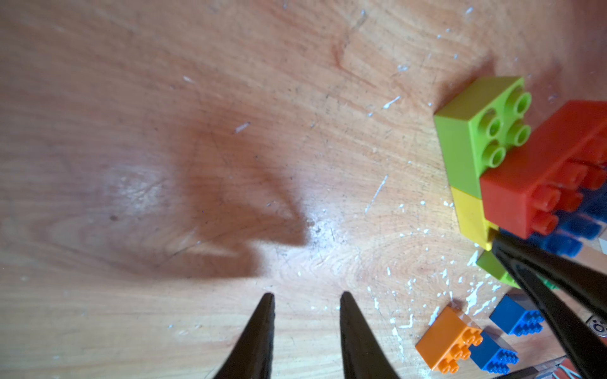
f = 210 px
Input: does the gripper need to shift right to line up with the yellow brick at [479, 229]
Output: yes
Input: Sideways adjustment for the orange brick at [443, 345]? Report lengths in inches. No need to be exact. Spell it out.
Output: right: five inches
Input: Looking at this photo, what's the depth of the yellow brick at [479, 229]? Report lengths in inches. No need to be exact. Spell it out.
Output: five inches
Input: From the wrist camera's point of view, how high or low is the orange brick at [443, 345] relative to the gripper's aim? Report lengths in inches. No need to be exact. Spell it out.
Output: down: four inches
